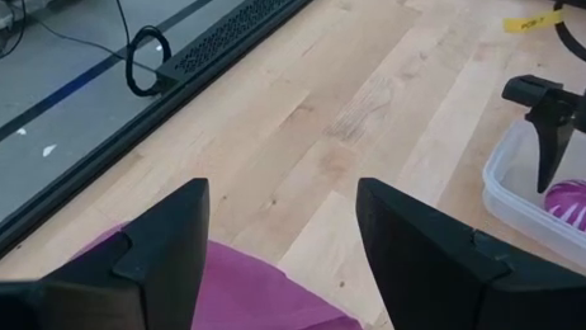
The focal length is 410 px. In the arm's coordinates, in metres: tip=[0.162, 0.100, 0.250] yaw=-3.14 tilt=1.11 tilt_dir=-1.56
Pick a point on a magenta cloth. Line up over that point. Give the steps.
Magenta cloth: pixel (261, 315)
Going straight down, the gripper lands: below the image
Offset right in the image ≈ -0.003 m
Offset up in the image ≈ 0.053 m
Image right, in the arm's axes = (cos(yaw), sin(yaw)) = (cos(-3.14), sin(-3.14)) = (-1.000, -0.002)
Image up, in the arm's axes = (-sin(yaw), cos(yaw)) = (0.002, -1.000)
Move = offset right × image right + offset up × image up = -0.003 × (-1.000, -0.002) + 0.053 × (0.002, -1.000) = (0.003, -0.053) m
Goal = tip + move = (0.162, 0.100) + (0.003, -0.053) = (0.165, 0.047) m
Distance to move = √(0.003² + (-0.053)²) = 0.053 m
Lined up already (within 0.02 m)? 0.053 ≥ 0.02, so no
